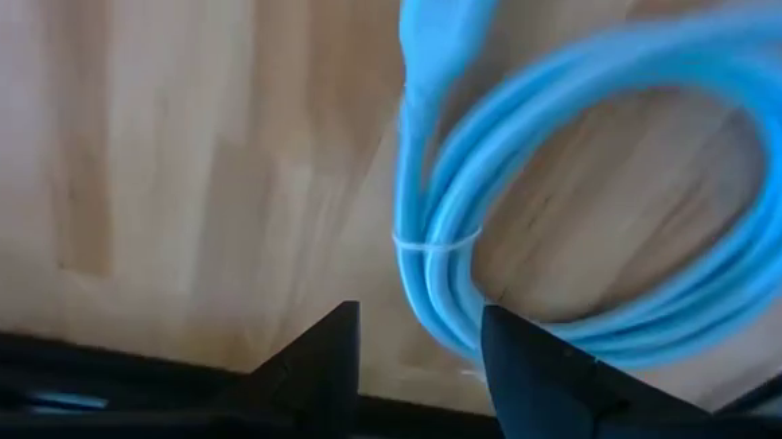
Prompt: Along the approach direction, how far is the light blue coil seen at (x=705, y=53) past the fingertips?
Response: I'd say 0.023 metres.

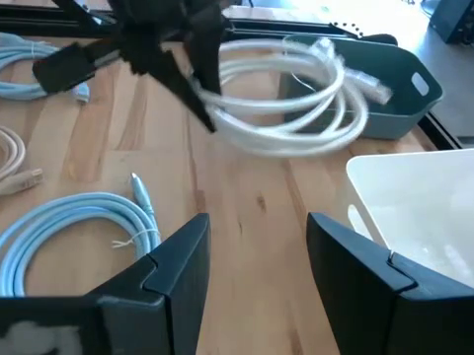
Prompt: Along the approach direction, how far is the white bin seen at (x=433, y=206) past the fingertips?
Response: I'd say 0.241 metres.

